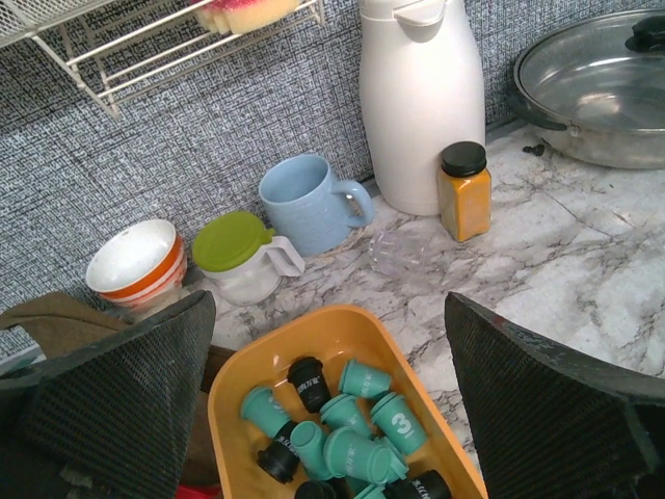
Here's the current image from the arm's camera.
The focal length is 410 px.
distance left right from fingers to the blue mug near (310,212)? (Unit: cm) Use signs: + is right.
-1.8
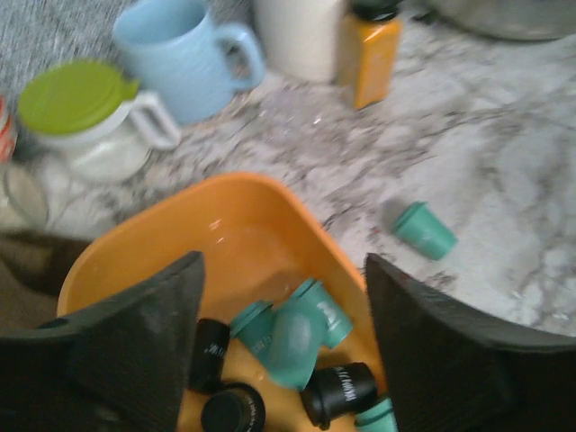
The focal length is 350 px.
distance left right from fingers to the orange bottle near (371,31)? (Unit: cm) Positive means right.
7.7
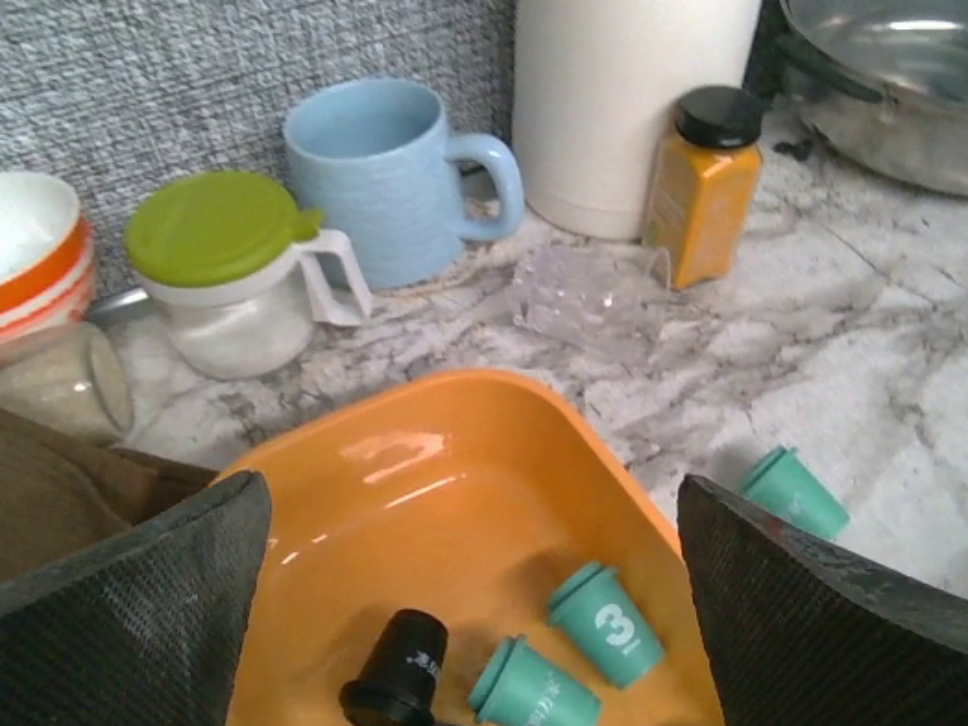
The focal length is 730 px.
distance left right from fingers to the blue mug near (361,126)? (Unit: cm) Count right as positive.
-6.4
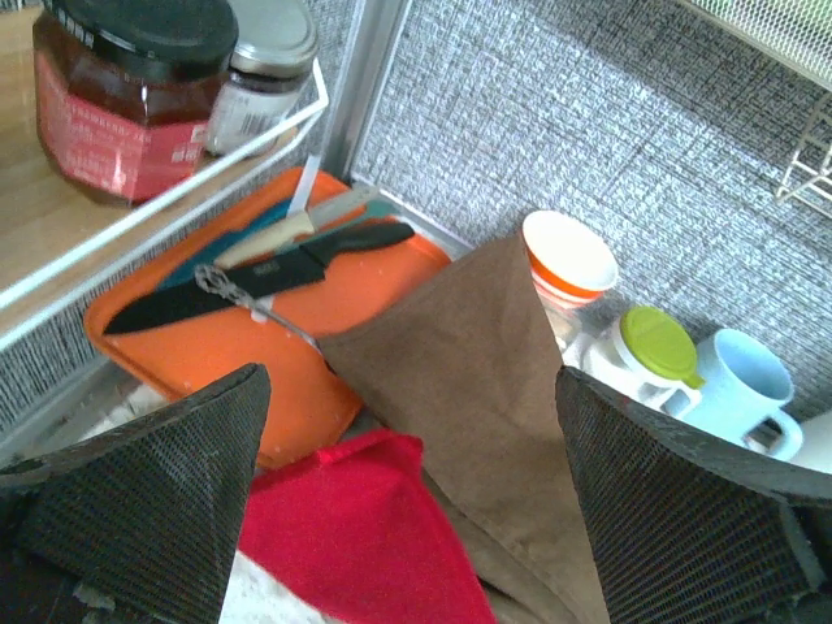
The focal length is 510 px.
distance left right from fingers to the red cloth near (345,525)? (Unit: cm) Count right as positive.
-4.0
